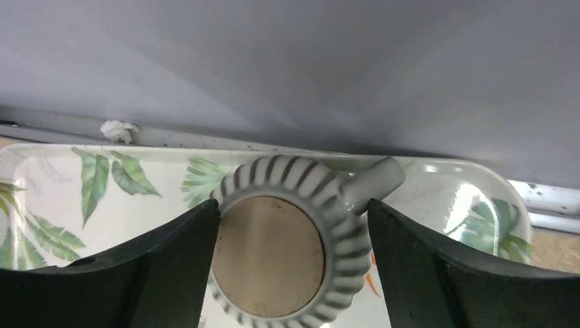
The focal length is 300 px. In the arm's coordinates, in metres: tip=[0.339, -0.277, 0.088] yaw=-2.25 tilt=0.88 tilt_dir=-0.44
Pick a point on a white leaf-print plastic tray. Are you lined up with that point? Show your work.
White leaf-print plastic tray: pixel (89, 195)
Going straight down, the gripper lands at: (291, 220)
Error right in the image ~ -0.206 m
Error up in the image ~ 0.006 m
Image right, in the arm's axes = (cos(yaw), sin(yaw)) = (cos(-2.25), sin(-2.25)) = (-0.628, -0.778)
Image up, in the arm's axes = (-sin(yaw), cos(yaw)) = (0.778, -0.628)
Move = error right * image right + error up * image up = -0.206 * (-0.628, -0.778) + 0.006 * (0.778, -0.628) = (0.134, 0.157) m
Target = tip + move = (0.339, -0.277) + (0.134, 0.157) = (0.473, -0.120) m
Distance to move = sqrt(0.134**2 + 0.157**2) = 0.206 m
Lined up (within 0.02 m)? 0.206 >= 0.02, so no
